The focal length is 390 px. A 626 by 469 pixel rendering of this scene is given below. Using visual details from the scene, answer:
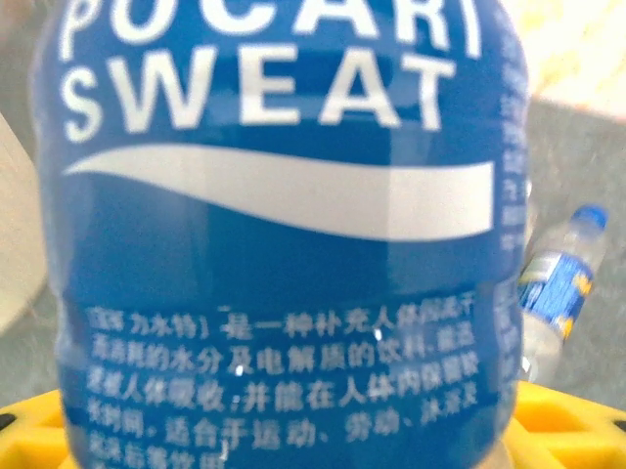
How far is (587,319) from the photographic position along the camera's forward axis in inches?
15.23

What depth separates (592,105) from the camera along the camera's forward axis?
54.7 cm

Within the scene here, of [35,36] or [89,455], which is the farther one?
[35,36]

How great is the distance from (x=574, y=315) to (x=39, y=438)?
381 millimetres

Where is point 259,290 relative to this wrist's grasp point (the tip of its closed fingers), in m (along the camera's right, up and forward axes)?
(-0.007, 0.028, -0.044)

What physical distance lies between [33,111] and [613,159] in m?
0.700

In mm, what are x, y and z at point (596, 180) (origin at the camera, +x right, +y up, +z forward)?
(364, 70, 481)

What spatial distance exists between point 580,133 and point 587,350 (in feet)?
1.009

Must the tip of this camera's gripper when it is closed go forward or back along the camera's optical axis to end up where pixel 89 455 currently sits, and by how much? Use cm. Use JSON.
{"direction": "back", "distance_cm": 4.1}

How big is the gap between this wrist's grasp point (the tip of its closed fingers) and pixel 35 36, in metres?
0.552

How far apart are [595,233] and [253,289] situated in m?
0.444

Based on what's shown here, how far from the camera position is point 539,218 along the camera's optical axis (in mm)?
439

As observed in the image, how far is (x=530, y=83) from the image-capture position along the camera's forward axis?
1.770 ft

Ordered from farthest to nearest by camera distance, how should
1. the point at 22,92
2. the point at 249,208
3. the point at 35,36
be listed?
1. the point at 35,36
2. the point at 22,92
3. the point at 249,208

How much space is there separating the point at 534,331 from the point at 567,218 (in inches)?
7.99

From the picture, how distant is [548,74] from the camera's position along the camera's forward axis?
52.5 cm

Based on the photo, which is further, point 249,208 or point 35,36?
point 35,36

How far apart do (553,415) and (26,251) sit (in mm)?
338

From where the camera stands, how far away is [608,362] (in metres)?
0.369

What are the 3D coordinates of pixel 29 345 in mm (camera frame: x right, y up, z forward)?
(-220, -87, 301)

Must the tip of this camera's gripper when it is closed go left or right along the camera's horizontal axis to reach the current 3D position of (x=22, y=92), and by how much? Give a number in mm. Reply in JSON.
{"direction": "left", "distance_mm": 309}

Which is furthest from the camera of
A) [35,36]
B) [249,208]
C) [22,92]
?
[35,36]

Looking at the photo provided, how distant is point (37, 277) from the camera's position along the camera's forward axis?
31.0 cm

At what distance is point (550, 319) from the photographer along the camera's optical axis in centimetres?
31.4

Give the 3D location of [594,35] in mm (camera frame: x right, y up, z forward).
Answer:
(355, 248, 474)

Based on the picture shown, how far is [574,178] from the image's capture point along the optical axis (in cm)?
47.7

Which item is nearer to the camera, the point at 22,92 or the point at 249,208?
the point at 249,208
